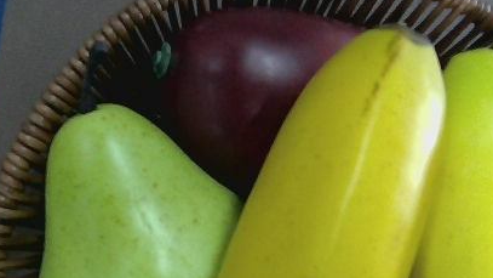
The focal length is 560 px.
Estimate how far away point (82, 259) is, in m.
0.149
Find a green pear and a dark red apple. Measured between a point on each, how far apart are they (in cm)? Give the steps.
Green pear: at (141, 223), depth ≈ 14.7 cm
Dark red apple: at (241, 64), depth ≈ 15.9 cm
Gap in the image plane ≈ 5.3 cm
Depth gap = 15.9 - 14.7 = 1.2 cm
Straight-line distance = √(gap in the image plane² + depth gap²) = √(5.3² + 1.2²) = 5.4 cm
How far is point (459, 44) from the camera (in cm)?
20.9
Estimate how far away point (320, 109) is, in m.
0.132
